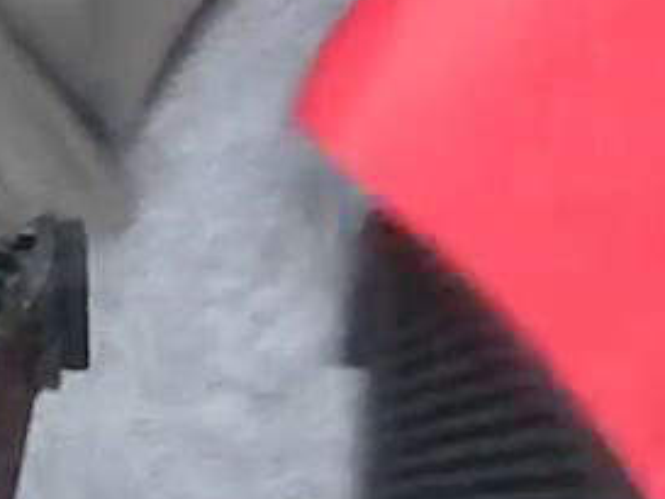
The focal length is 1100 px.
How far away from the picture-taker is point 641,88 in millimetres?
193

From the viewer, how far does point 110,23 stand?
19.6cm

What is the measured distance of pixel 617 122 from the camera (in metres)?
0.19

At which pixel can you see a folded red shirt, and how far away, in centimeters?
(651,20), 18.9 centimeters

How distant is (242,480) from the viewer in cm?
23.9

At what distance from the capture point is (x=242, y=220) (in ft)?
0.71

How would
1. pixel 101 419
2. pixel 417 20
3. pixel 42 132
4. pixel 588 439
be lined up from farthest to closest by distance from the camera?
pixel 101 419 → pixel 42 132 → pixel 417 20 → pixel 588 439

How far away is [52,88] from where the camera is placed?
7.75 inches

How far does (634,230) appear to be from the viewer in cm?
20.3

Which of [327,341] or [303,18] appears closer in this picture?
[303,18]

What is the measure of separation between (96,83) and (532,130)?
0.08m

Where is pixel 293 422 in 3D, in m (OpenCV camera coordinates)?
(-0.008, 0.035, 0.237)

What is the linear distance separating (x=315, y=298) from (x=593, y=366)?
2.08 inches

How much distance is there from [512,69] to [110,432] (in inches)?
4.25

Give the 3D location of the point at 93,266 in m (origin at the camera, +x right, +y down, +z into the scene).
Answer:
(-0.046, 0.004, 0.212)

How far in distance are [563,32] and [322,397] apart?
0.306ft

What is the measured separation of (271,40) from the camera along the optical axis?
206 millimetres

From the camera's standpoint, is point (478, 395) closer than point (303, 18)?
Yes
